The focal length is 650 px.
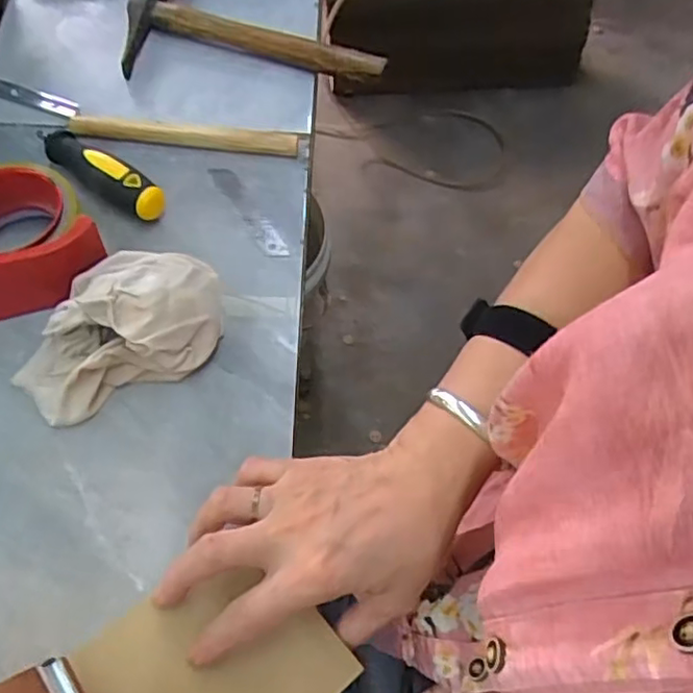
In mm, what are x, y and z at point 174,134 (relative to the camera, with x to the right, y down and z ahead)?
(-139, -170, 535)

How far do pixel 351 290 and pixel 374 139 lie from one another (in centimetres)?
51.4

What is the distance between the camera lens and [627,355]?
190 mm

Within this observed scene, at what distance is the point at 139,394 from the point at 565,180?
1324 mm

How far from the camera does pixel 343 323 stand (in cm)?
133.3

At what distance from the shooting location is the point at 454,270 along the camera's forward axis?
57.78 inches

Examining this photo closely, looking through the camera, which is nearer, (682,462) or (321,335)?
(682,462)

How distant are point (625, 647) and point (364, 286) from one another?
123.5cm

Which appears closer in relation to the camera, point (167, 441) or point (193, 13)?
point (167, 441)

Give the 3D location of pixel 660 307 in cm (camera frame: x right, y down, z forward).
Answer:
(8.4, -1.0, 18.2)

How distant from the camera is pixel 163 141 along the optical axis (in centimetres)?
53.6

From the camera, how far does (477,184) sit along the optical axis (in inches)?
63.30

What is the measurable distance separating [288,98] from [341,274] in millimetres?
825

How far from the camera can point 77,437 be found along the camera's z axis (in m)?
0.408

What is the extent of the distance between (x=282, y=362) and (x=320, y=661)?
19.3 centimetres

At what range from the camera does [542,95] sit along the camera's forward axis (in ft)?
5.924

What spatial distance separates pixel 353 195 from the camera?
5.125 ft

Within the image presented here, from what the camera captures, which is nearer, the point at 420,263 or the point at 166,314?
the point at 166,314

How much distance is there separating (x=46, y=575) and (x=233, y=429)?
14.2 cm

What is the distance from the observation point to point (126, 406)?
1.383 feet

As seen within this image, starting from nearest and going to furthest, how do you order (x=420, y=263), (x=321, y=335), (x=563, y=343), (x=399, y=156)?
(x=563, y=343)
(x=321, y=335)
(x=420, y=263)
(x=399, y=156)

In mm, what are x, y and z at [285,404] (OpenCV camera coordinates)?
(-41, 39, 434)

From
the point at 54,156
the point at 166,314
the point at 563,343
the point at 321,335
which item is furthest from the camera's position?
the point at 321,335
